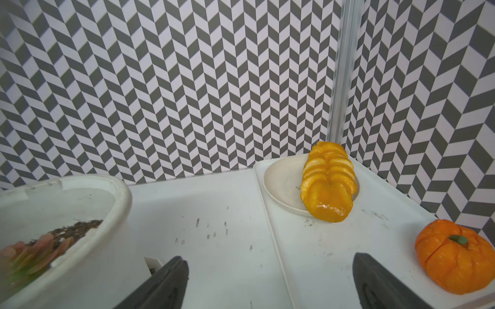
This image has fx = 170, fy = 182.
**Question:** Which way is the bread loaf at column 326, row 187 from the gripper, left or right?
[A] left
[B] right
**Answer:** B

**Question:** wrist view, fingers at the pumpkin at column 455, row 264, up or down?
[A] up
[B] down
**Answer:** B

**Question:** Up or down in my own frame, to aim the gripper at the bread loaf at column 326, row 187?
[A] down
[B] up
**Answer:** A

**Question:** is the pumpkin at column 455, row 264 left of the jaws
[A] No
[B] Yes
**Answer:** A

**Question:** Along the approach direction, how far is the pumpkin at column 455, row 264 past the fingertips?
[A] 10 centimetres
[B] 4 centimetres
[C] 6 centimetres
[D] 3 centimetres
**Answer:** C

